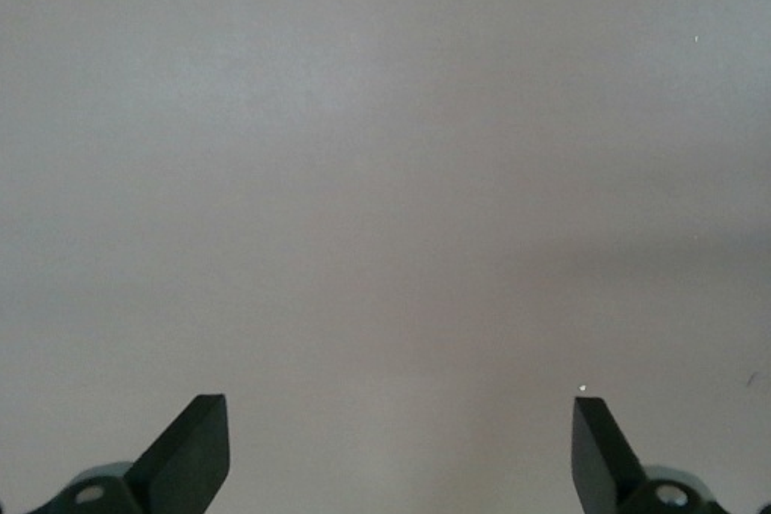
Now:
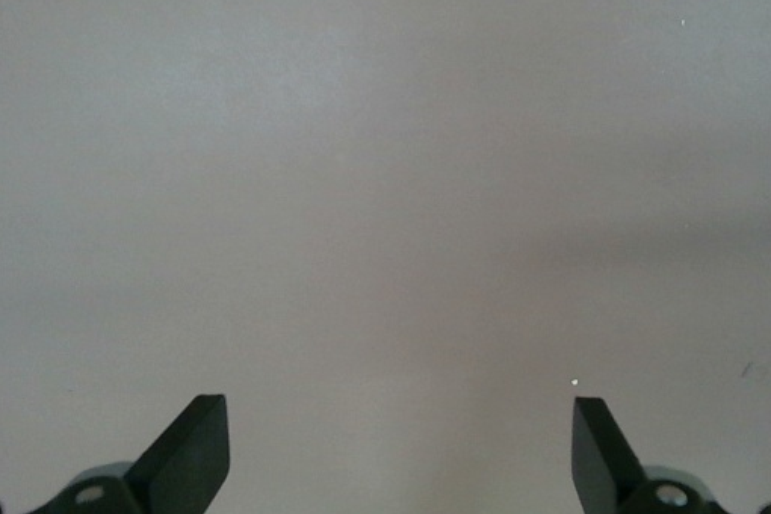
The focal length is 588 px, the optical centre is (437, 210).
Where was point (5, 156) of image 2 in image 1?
[30, 153]
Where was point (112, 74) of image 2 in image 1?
[138, 75]
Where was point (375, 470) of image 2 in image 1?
[384, 470]
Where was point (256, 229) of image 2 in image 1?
[274, 229]
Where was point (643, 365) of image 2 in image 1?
[649, 372]
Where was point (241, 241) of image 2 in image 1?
[258, 241]
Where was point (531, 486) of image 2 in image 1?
[537, 489]
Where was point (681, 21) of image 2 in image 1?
[694, 38]
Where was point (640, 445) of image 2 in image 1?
[645, 451]
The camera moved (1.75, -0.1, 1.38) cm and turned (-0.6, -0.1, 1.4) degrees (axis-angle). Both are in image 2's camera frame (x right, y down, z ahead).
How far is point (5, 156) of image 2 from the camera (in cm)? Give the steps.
Match in image 1: (30, 153)
Lens distortion: small
Without the rotation = (30, 153) rotated by (0.6, 0.1, -1.4) degrees = (30, 157)
Shift in x = 30 - 5 = 25 px
Pixels from centre = 30 - 437 = -407 px
Depth = (focal length * move right - pixels from centre * move ahead) / shift = (588 * 1.75 - (-407) * 1.38) / 25 = (1029 - (-561.66)) / 25 = 1590.66 / 25 = 63.6 cm
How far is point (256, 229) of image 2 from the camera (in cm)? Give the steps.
Match in image 1: (274, 229)
Lens distortion: small
Without the rotation = (274, 229) rotated by (0.6, 0.1, -1.4) degrees = (276, 227)
Shift in x = 276 - 256 = 20 px
Pixels from centre = 276 - 437 = -161 px
Depth = (focal length * move right - pixels from centre * move ahead) / shift = (588 * 1.75 - (-161) * 1.38) / 20 = (1029 - (-222.18)) / 20 = 1251.18 / 20 = 62.6 cm
